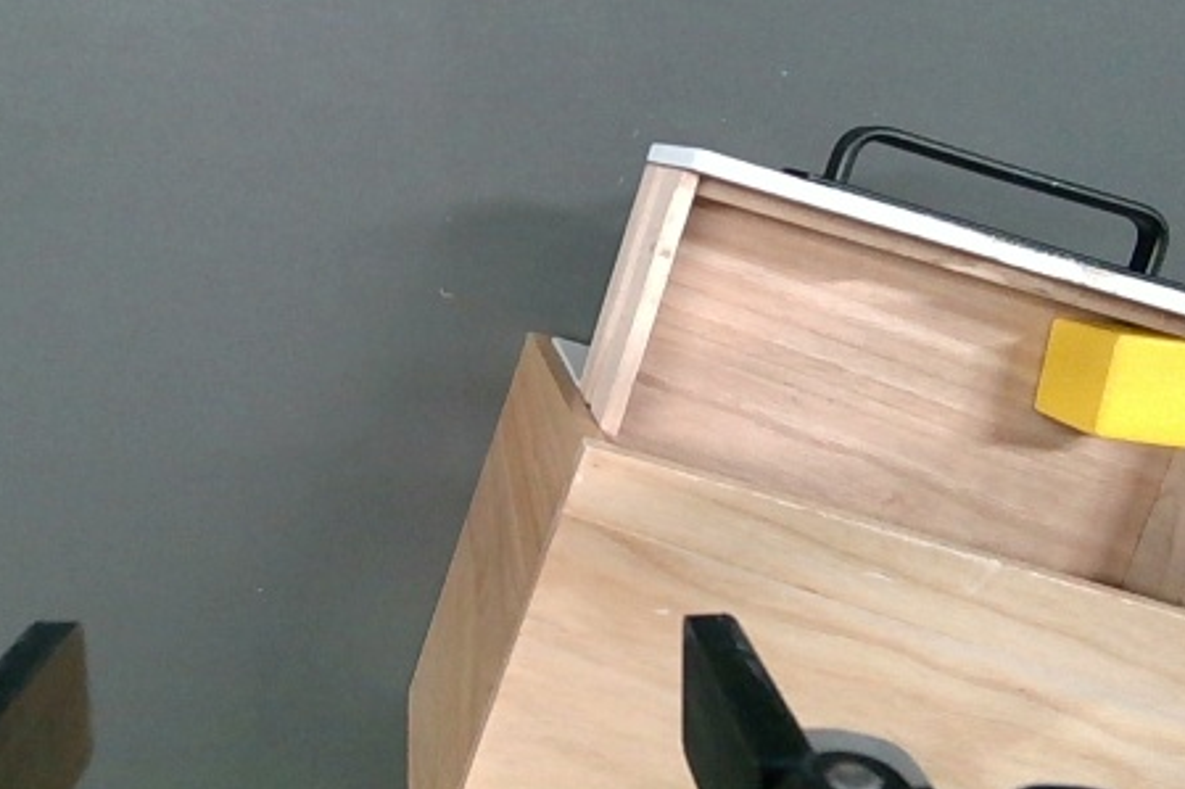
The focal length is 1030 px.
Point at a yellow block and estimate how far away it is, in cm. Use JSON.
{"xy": [1117, 381], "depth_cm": 46.5}
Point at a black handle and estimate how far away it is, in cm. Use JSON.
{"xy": [1152, 228], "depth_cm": 47.4}
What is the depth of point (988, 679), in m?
0.45
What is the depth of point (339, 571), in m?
0.65
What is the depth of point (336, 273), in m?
0.61
